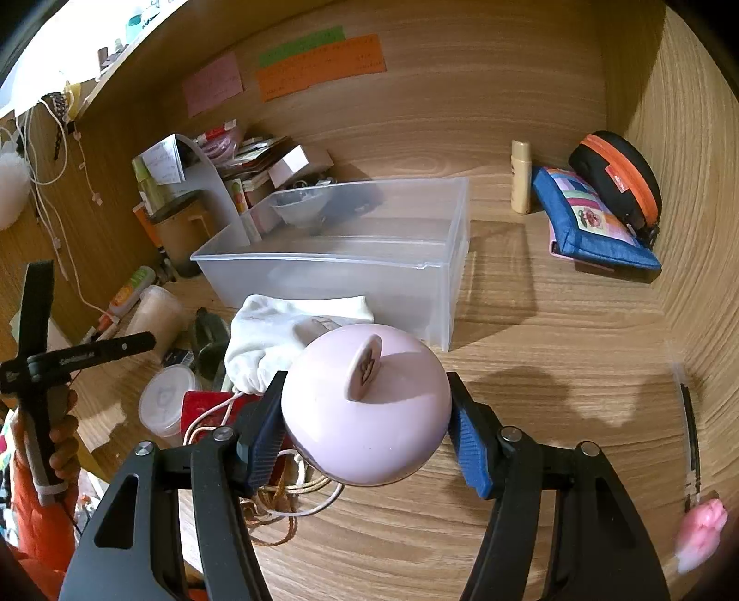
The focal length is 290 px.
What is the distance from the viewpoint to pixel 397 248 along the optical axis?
31.5 centimetres

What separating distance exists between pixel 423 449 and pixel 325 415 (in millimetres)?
33

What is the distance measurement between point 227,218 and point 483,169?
1.268 feet

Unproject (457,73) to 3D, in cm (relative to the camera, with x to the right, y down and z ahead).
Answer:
(12.1, -30.6, 26.5)

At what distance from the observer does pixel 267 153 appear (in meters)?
0.36

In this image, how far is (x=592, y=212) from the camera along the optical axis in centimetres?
19.9

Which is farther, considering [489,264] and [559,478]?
[489,264]

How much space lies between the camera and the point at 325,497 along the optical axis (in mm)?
137

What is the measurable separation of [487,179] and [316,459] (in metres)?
0.41

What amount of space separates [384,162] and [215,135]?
0.28 metres

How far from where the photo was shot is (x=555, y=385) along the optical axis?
158 mm

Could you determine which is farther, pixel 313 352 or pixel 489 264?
pixel 489 264

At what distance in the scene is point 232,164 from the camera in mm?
331

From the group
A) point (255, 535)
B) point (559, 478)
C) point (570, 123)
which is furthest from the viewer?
point (570, 123)

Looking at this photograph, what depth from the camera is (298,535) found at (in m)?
0.12

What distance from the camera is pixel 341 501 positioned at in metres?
0.14

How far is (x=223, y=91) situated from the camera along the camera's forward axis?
1.130 ft

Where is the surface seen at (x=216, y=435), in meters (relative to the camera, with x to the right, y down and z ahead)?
(-0.044, 0.038, 0.071)

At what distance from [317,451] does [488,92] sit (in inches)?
16.45

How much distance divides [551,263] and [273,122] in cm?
45.0

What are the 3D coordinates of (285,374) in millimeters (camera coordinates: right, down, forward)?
(-32, 27, 109)

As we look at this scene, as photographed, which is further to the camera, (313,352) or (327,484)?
(327,484)

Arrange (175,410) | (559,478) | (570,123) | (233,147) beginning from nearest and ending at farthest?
1. (559,478)
2. (175,410)
3. (570,123)
4. (233,147)
